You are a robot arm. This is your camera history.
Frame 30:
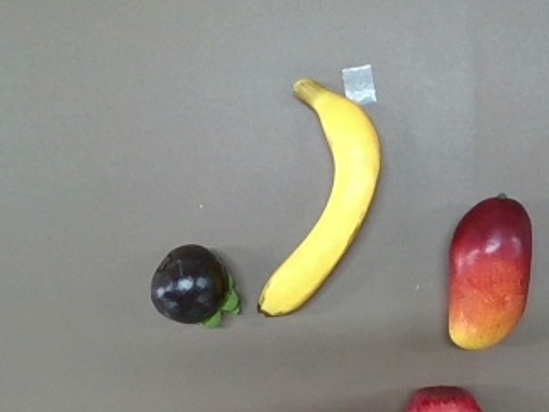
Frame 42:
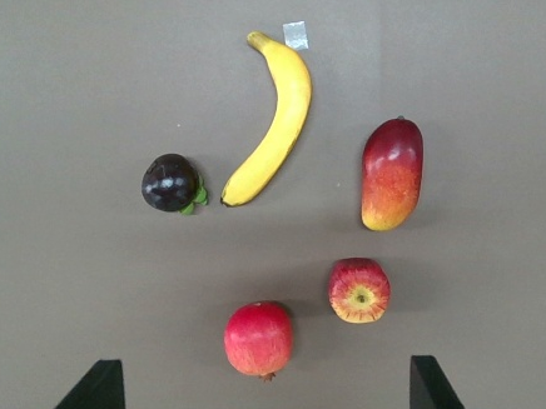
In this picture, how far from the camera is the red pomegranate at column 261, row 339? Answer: around 52.2 cm
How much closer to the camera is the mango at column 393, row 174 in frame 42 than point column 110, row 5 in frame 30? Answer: 8.6 cm
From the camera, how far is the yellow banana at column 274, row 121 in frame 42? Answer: around 51.2 cm
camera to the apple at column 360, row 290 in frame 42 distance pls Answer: around 51.0 cm
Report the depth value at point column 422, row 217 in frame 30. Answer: around 53.6 cm
